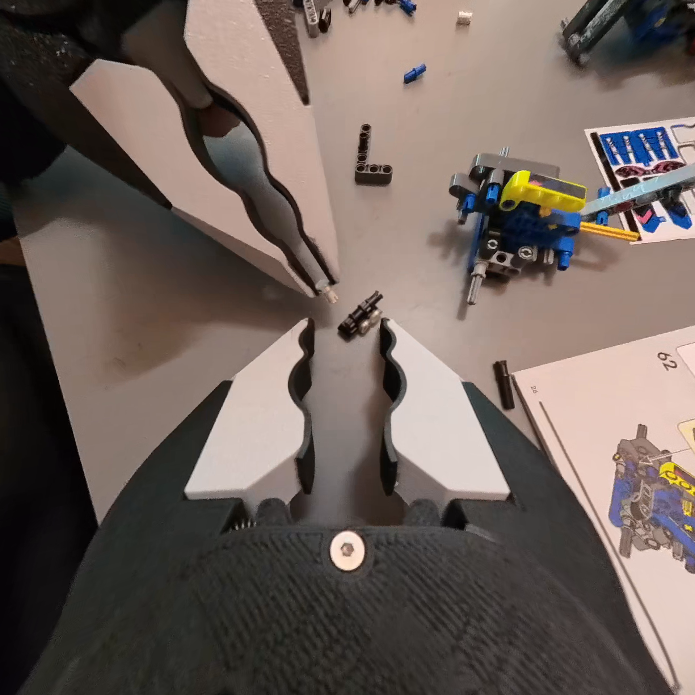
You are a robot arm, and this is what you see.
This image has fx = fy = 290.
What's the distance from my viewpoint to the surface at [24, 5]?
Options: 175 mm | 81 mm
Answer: 81 mm
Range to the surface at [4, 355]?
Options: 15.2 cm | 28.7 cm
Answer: 15.2 cm
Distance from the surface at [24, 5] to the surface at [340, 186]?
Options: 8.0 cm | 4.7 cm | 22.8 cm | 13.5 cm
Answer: 13.5 cm
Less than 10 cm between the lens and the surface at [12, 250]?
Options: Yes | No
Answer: No
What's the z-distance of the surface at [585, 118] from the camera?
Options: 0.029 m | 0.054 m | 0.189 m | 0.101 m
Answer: 0.189 m
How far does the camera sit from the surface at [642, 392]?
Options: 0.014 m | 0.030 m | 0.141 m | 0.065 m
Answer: 0.141 m
